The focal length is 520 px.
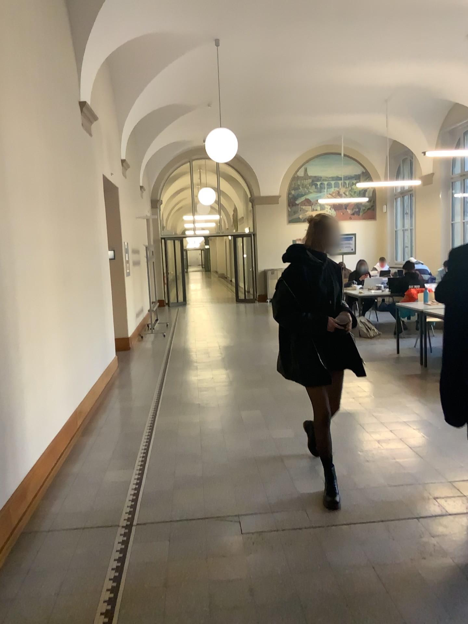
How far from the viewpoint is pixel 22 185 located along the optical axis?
3.37 m

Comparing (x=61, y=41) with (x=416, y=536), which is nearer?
(x=416, y=536)

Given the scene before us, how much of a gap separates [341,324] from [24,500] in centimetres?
216

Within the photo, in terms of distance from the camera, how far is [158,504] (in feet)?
10.5

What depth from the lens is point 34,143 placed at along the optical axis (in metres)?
3.72

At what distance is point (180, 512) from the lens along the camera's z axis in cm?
310

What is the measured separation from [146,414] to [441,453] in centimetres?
262

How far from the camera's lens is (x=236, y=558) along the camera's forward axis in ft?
8.59

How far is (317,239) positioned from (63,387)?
2390mm

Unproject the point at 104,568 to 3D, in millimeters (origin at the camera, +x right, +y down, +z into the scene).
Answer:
(-637, 1307, 2580)

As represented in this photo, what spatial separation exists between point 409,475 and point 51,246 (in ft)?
10.2

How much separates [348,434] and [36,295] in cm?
264

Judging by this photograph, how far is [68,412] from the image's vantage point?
4.38 metres

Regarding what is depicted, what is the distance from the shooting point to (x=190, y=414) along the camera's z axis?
4895 millimetres

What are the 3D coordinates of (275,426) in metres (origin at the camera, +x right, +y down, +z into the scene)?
(0.37, 1.06, 4.53)

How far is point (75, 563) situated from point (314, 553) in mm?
1212

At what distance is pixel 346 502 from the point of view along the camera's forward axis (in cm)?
314

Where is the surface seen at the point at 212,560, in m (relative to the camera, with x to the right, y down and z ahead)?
(-0.11, 1.28, 2.61)

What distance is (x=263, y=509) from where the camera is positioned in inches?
122
